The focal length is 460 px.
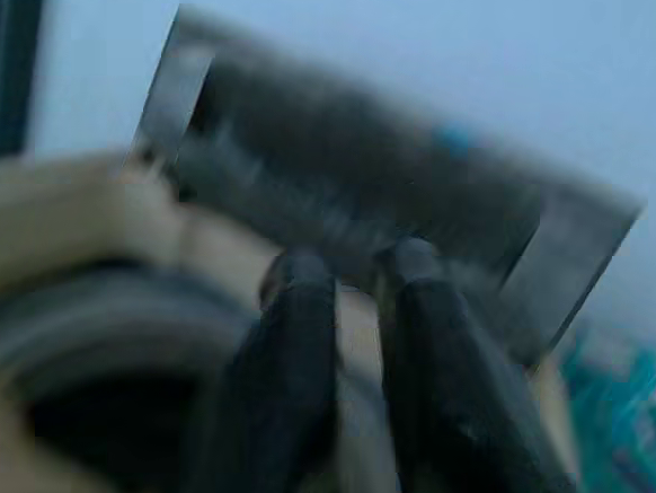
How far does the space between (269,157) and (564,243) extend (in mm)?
255

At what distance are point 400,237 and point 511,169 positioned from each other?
4.01 inches

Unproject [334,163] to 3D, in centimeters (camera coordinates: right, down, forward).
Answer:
(0.5, -7.4, 40.3)

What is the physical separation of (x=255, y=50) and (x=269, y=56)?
0.052ft

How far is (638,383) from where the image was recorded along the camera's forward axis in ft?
1.431

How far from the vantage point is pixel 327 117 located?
39.9 centimetres

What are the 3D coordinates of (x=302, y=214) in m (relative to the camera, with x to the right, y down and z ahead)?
(-0.024, -0.029, 0.417)

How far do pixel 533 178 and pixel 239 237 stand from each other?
0.260m

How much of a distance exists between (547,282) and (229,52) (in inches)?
13.25

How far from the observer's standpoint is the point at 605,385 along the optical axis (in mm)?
435

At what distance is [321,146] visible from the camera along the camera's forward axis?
0.405m

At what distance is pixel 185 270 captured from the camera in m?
0.461

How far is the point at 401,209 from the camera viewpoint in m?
0.389

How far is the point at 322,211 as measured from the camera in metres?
0.411

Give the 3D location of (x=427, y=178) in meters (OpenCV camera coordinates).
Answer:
(0.082, -0.056, 0.379)

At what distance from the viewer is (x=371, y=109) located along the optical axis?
1.267 feet

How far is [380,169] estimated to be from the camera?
0.392 m

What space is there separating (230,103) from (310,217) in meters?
0.130
